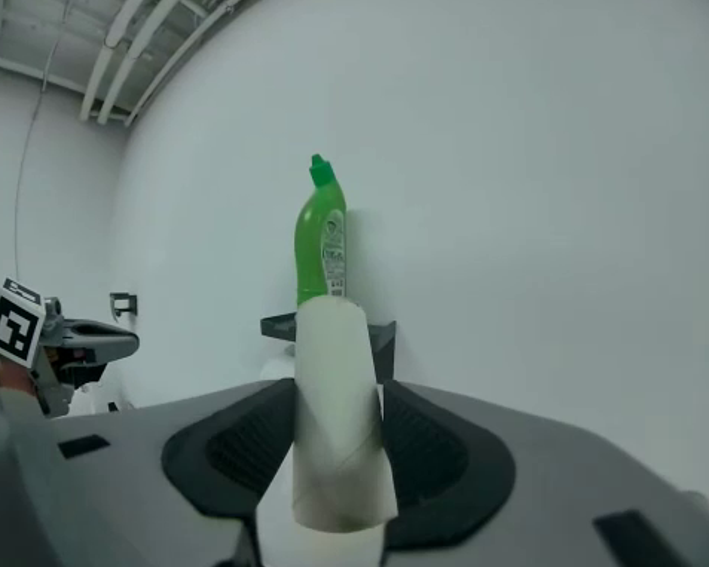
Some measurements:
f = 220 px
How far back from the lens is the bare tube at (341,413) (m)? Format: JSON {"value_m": 0.099}
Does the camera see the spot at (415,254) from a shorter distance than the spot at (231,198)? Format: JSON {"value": true}
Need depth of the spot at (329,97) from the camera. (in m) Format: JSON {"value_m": 0.348}
